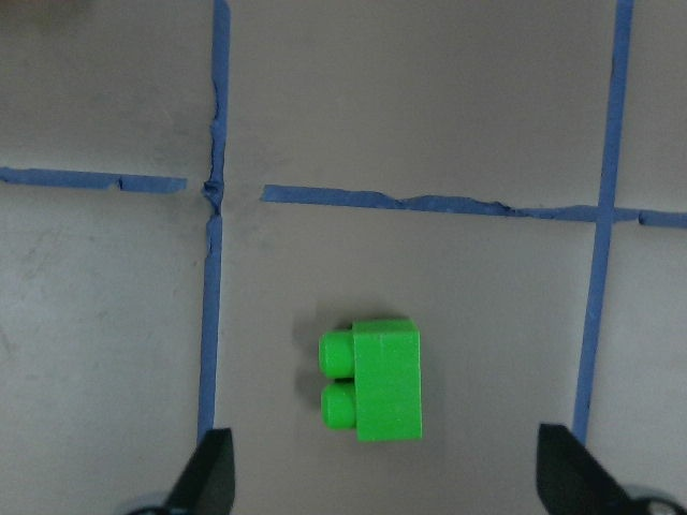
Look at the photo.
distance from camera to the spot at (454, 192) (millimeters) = 305
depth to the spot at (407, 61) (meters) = 0.30
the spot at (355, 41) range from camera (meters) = 0.29
